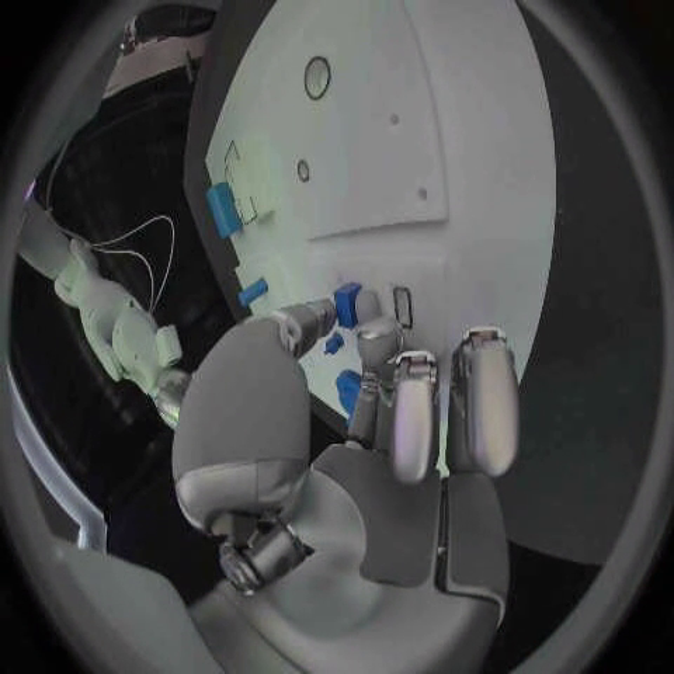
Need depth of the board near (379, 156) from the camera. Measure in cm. 7.8
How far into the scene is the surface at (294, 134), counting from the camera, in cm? 10.0
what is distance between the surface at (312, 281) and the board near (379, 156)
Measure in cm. 10.8
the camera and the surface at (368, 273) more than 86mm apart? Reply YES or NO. YES
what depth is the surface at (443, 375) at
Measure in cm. 12.4
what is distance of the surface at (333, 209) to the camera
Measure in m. 0.113
